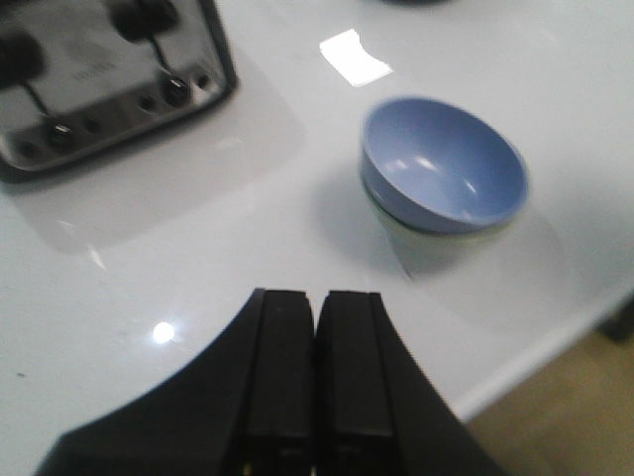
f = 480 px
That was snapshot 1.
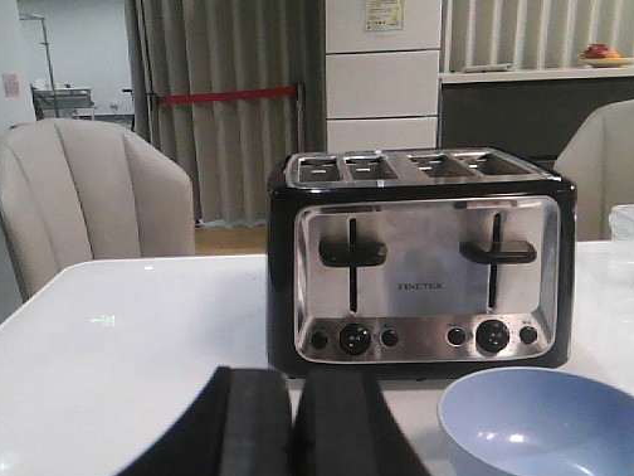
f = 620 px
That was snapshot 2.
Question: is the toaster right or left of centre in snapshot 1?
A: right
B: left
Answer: B: left

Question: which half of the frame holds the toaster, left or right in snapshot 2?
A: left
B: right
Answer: B: right

